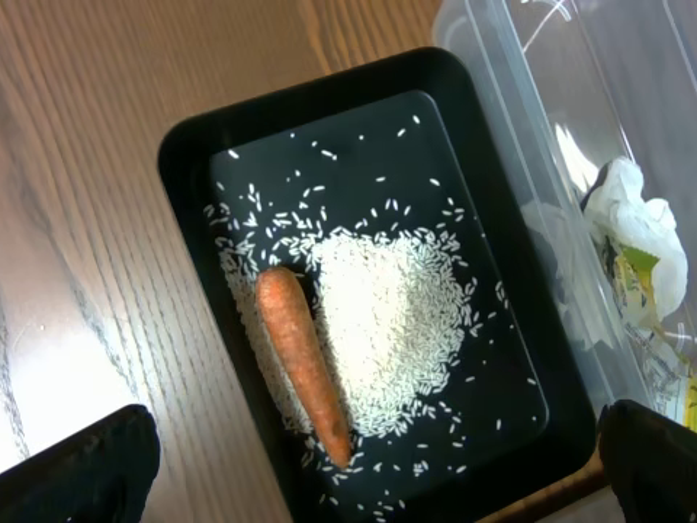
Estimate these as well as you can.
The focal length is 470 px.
depth to pixel [82, 127]: 0.291 meters
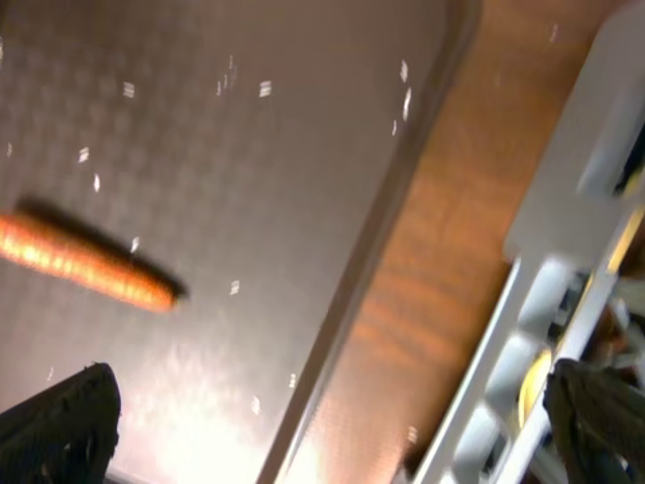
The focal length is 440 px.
depth to pixel [587, 414]: 0.075 meters
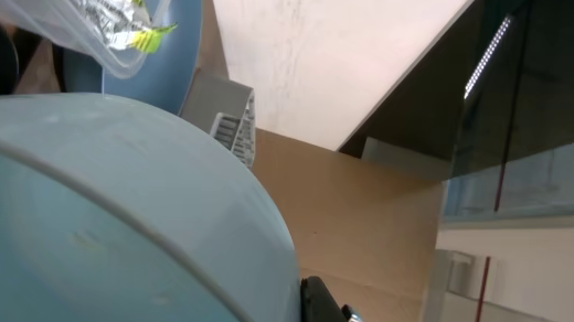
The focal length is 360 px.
depth to pixel [546, 130]: 2.064 meters
